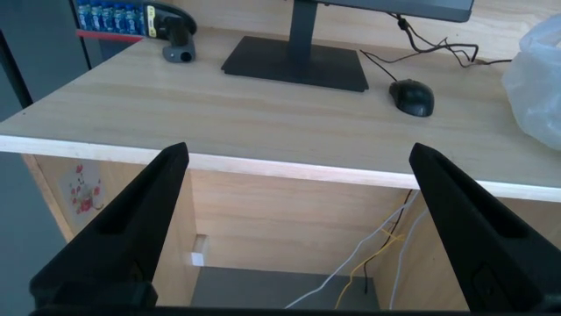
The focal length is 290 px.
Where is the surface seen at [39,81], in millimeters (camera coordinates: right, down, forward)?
(-1569, -551, 1845)

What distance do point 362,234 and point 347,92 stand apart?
2.395 feet

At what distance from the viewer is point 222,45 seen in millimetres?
512

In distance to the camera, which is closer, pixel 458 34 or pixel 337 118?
pixel 337 118

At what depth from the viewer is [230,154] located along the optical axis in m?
0.26

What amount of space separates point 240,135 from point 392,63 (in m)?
0.39

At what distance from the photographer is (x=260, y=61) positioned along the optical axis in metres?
0.45

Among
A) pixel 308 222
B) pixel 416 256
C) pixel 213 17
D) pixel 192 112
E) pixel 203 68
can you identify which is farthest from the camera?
pixel 308 222

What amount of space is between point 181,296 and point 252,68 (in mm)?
797

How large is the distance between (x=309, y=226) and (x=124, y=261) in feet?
3.11

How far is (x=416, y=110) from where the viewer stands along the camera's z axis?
0.37 meters

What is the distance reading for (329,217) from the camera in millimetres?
968

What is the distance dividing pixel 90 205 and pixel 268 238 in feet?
2.38

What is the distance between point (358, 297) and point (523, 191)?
935mm

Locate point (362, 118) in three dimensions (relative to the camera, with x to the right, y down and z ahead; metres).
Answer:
(0.102, -0.058, 0.353)

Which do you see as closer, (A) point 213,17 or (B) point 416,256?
(A) point 213,17

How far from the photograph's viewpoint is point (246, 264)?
3.750ft

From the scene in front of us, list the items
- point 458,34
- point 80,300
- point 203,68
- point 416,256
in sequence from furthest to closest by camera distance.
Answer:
point 416,256 > point 458,34 > point 203,68 > point 80,300

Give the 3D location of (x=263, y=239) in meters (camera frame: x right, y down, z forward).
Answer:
(-0.061, 0.268, 1.041)

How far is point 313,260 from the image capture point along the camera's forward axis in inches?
43.80

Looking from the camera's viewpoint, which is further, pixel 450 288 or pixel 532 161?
pixel 450 288

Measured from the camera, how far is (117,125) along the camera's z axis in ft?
0.92

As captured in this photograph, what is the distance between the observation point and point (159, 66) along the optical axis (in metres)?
0.41
